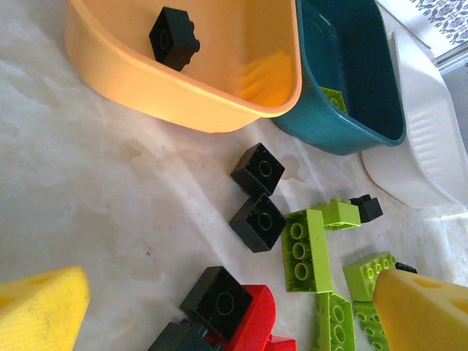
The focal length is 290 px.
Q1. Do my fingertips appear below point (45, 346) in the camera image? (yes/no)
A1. no

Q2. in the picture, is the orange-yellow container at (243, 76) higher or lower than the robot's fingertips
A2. higher

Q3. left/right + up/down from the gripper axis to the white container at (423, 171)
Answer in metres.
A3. right: 0.204 metres; down: 0.055 metres

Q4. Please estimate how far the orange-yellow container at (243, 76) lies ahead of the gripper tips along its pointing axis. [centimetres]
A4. 21.2 centimetres

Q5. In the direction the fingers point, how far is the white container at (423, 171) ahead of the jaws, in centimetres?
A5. 20.7 centimetres

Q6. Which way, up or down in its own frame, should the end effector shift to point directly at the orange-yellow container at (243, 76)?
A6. up

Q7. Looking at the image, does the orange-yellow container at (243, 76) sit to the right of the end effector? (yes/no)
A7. yes

